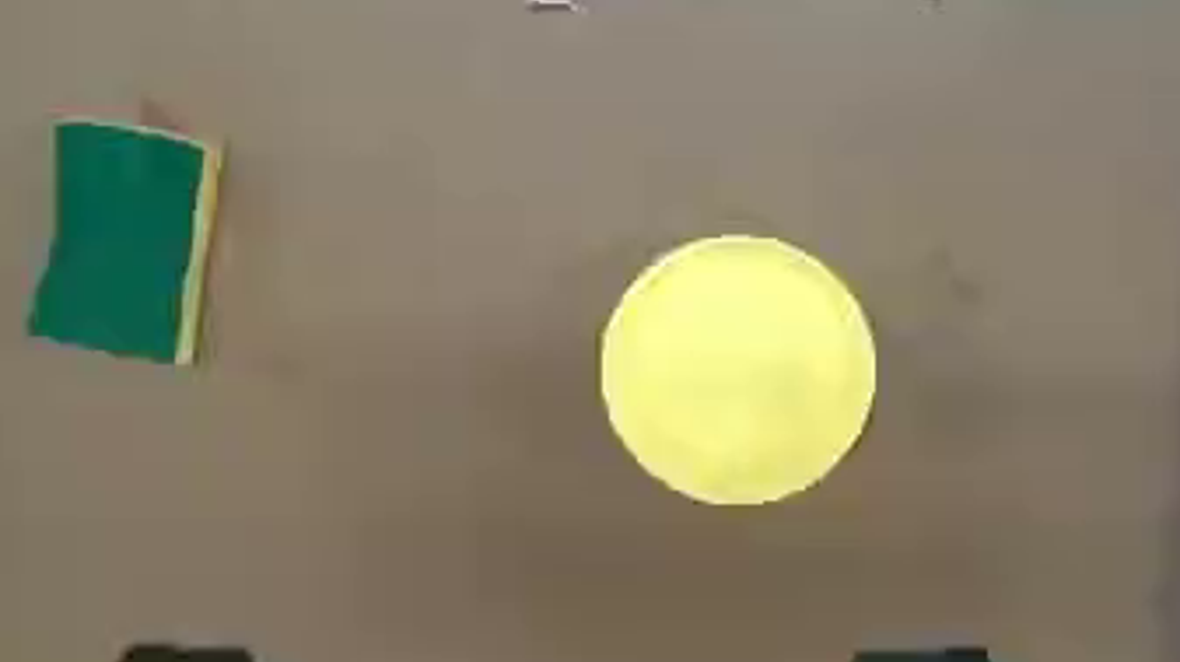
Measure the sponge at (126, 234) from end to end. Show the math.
Real size ≈ 10.5 cm
Edges: (110, 350), (142, 129)
Apparent size = √((142 - 110)² + (350 - 129)²) = 223 px
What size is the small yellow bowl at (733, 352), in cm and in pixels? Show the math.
Real size ≈ 11.9 cm
Edges: (604, 369), (873, 369)
Apparent size = 873 - 604 = 269 px
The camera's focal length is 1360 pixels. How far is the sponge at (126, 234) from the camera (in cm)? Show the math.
Distance = focal length × real size / apparent size = 1360 × 10.5 / 223 = 64.0 cm
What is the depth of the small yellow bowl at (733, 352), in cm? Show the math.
Distance = focal length × real size / apparent size = 1360 × 11.9 / 269 = 60.2 cm
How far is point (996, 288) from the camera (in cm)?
62.7
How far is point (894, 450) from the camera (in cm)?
63.8
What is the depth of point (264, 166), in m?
0.628
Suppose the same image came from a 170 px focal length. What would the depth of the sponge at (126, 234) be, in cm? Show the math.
Distance = focal length × real size / apparent size = 170 × 10.5 / 223 = 8.0 cm
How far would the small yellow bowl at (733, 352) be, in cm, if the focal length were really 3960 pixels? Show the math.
Distance = focal length × real size / apparent size = 3960 × 11.9 / 269 = 175.2 cm
